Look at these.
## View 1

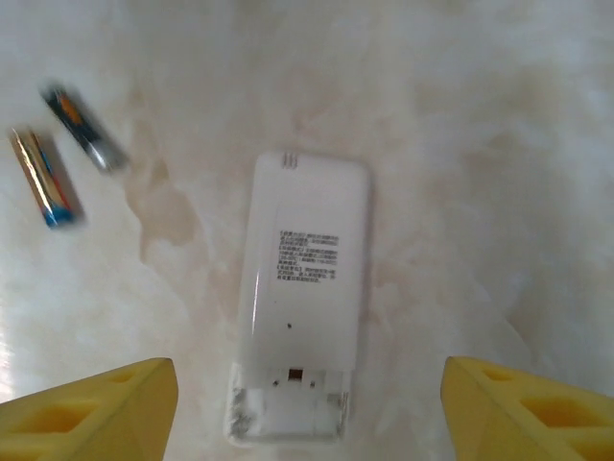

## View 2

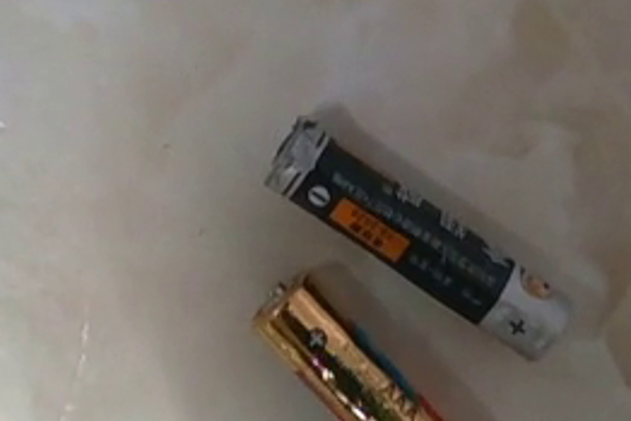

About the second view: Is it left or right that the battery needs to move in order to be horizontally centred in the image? left
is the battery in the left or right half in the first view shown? left
